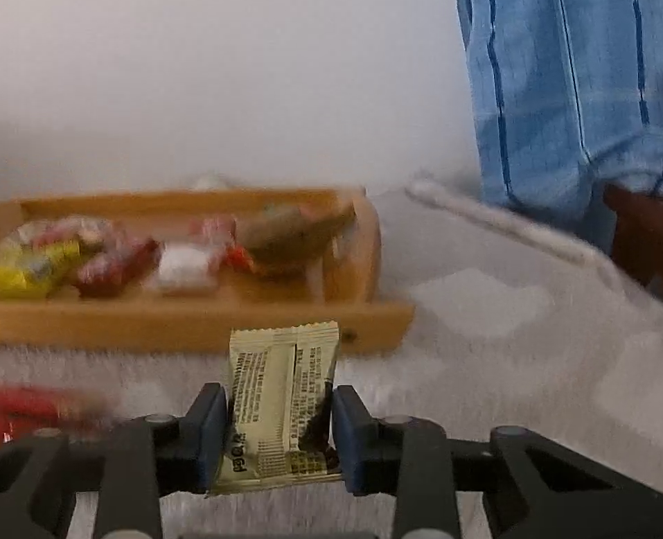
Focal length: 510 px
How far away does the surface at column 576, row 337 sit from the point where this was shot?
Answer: 28.1 cm.
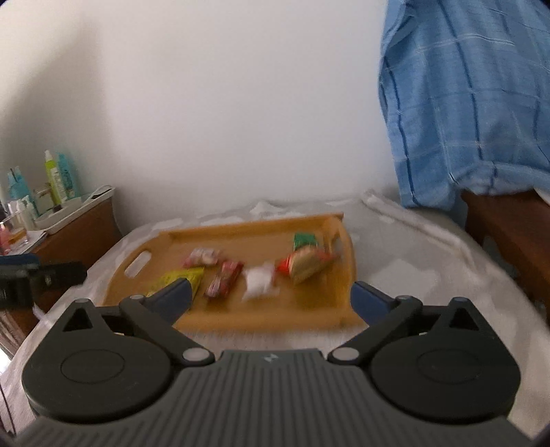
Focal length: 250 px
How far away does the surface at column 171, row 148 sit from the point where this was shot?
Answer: 65.4 cm.
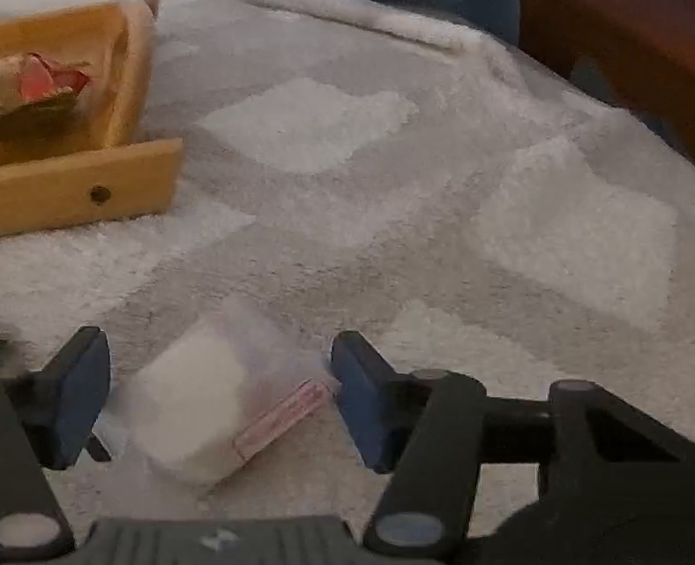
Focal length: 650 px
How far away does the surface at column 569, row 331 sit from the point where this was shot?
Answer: 19.9 cm.
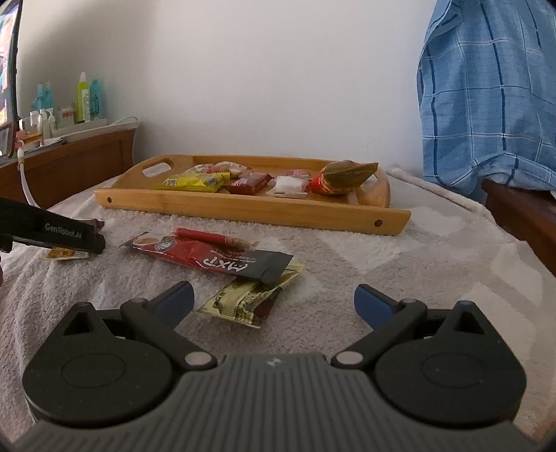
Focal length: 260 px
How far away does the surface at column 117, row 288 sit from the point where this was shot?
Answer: 16.9 cm.
